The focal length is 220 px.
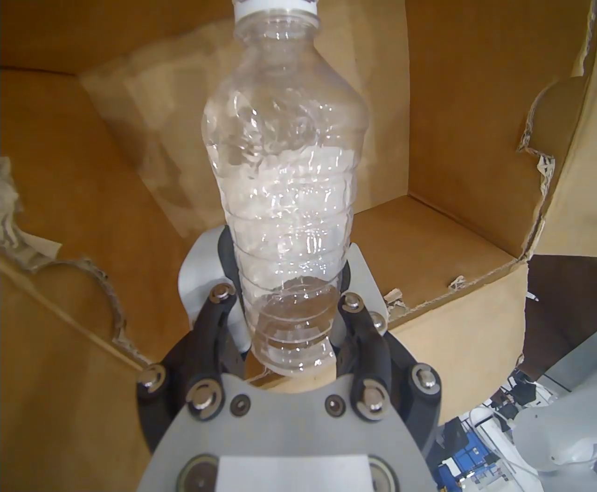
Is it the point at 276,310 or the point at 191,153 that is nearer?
the point at 276,310

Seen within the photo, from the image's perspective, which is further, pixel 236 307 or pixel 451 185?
pixel 451 185

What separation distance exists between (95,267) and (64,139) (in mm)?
89

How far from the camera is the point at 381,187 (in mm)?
275

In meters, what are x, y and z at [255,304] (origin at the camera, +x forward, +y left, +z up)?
(0.110, 0.018, -0.028)

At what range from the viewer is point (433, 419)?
2.39 inches

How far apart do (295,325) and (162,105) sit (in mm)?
212

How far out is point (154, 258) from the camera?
7.43 inches

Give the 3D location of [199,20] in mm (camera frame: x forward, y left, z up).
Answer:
(158, 70, 175)

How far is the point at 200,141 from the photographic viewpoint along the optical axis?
210 mm

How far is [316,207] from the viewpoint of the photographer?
88 millimetres

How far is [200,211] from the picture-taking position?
245mm

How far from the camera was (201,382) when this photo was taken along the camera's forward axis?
0.061m

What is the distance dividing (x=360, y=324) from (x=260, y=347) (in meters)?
0.064

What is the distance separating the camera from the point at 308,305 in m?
0.107

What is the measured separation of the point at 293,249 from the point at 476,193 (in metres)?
0.203

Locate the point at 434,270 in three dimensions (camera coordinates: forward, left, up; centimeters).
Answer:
(19.1, -12.5, -2.0)

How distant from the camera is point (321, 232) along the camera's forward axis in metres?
0.093

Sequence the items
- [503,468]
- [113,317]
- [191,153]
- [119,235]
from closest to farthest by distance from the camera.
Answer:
1. [113,317]
2. [119,235]
3. [191,153]
4. [503,468]

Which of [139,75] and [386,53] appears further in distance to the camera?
[386,53]

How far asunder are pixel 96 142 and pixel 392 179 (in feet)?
0.975

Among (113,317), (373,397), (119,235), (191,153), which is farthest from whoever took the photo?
(191,153)

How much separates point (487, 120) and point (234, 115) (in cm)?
20.1
